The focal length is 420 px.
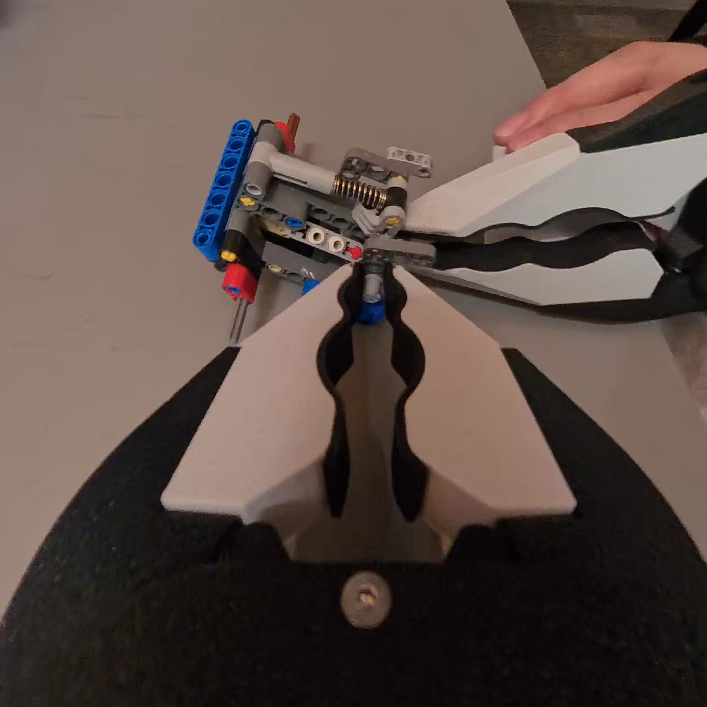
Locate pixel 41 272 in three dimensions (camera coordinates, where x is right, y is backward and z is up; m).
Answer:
(-0.119, -0.163, 0.033)

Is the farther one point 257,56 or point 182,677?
point 257,56

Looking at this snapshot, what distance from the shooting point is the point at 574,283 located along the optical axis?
0.152 m

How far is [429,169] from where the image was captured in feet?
0.627

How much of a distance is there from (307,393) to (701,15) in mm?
919

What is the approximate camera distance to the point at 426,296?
112 millimetres

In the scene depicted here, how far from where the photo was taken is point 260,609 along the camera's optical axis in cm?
5.3

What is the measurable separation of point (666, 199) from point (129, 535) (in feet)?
0.543

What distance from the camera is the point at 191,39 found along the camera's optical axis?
20.7 cm

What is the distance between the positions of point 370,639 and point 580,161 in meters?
0.130

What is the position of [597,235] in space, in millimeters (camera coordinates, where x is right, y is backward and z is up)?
(93, -149, 46)

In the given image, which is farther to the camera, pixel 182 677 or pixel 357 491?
pixel 357 491

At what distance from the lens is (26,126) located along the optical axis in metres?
0.181

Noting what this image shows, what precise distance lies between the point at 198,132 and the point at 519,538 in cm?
20.8

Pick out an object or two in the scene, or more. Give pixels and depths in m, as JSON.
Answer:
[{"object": "grey table", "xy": [142, 32], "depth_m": 0.205}, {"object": "grey peg", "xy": [373, 284], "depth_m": 0.138}]

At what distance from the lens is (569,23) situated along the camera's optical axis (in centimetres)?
140.0

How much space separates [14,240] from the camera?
0.165 metres

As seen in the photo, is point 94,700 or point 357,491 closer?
point 94,700
